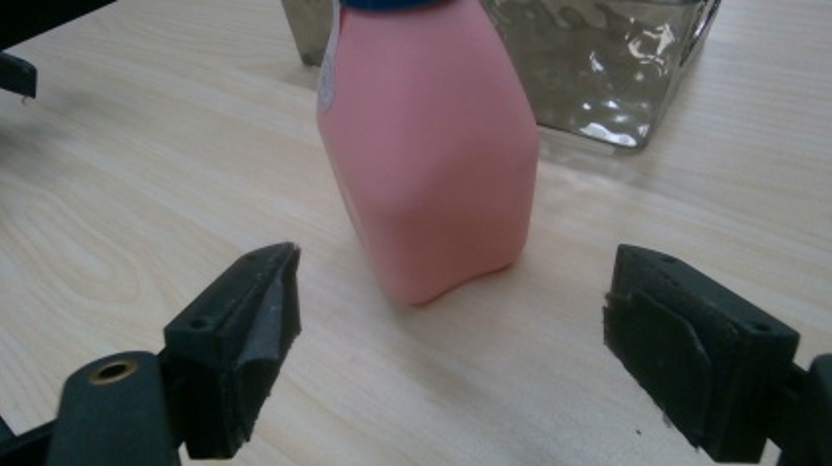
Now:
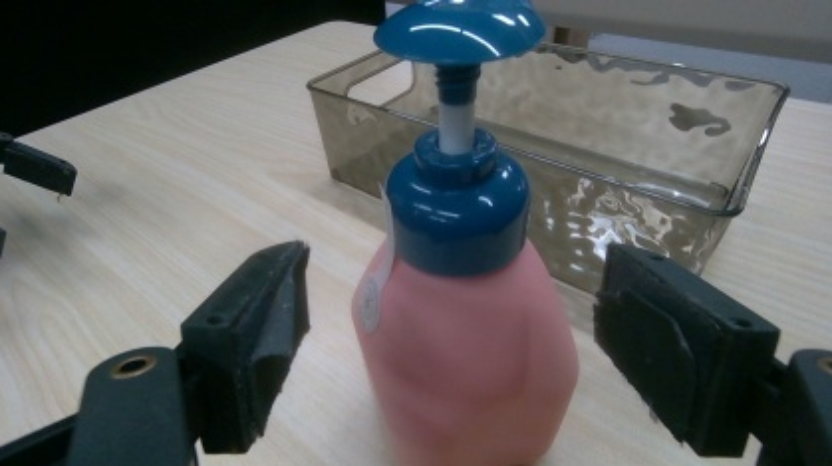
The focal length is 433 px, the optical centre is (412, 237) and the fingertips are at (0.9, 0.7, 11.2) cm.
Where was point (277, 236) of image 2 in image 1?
[252, 120]
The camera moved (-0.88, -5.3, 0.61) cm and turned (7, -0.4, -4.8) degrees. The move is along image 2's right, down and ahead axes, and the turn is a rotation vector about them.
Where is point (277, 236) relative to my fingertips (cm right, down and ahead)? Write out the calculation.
Match in image 1: (252, 120)
Lens distortion: small
With the camera's turn undone = (252, 120) rotated by (-7, 0.4, 4.8) degrees = (267, 163)
Disparity in y = 163 - 236 = -73 px
Pixels from centre = 163 - 237 = -74 px
Depth = (focal length * move down - pixels from centre * move ahead) / disparity = (433 * (-5.3) - (-74) * 0.61) / (-73) = (-2294.9 - (-45.14)) / (-73) = -2249.76 / (-73) = 30.8 cm
Right of the camera = (x - centre x) * depth / focal length = (277 - 412) * 30.8 / 433 = -9.6 cm
Down from the camera = (y - centre y) * depth / focal length = (236 - 237) * 30.8 / 433 = -0.1 cm
From the fingertips = (right, down, depth) - fingertips = (-9.6, -0.1, 30.8) - (0.9, 0.7, 11.2) = (-10.5, -0.8, 19.6) cm
If I closed now, would that point be between the fingertips? no
